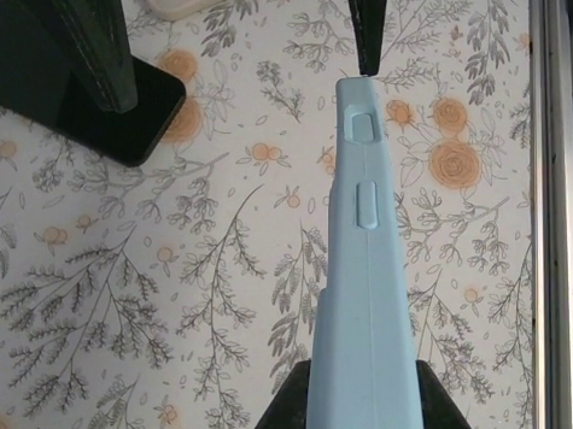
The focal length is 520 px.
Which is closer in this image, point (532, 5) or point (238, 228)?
point (238, 228)

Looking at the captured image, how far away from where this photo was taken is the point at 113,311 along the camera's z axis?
1.091ft

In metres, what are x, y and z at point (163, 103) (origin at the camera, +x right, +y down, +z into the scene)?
(-0.082, -0.076, 0.367)

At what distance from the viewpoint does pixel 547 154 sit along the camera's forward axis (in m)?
0.38

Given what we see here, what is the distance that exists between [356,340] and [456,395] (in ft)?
0.94

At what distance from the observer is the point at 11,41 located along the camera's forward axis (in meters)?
0.37

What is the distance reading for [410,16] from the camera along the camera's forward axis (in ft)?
1.34

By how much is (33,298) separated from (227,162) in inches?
5.65

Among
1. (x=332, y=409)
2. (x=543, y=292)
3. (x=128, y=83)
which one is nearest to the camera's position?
(x=332, y=409)

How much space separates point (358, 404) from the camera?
0.07m

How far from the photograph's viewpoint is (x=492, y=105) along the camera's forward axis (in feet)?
1.27

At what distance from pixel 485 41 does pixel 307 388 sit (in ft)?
1.31

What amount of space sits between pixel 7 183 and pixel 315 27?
23.9cm

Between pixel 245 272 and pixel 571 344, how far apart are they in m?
0.23

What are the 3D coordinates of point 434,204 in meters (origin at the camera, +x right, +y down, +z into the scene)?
(0.106, -0.007, 0.362)

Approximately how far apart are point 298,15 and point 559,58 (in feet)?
0.71

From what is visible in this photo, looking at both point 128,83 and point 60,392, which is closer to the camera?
point 128,83

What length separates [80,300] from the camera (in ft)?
1.09

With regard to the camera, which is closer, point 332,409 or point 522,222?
point 332,409

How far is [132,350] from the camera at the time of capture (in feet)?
1.07

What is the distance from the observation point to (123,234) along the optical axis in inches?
13.65

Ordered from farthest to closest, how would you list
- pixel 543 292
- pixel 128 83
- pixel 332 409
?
1. pixel 543 292
2. pixel 128 83
3. pixel 332 409

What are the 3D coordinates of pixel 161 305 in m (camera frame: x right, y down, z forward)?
(-0.076, 0.056, 0.335)
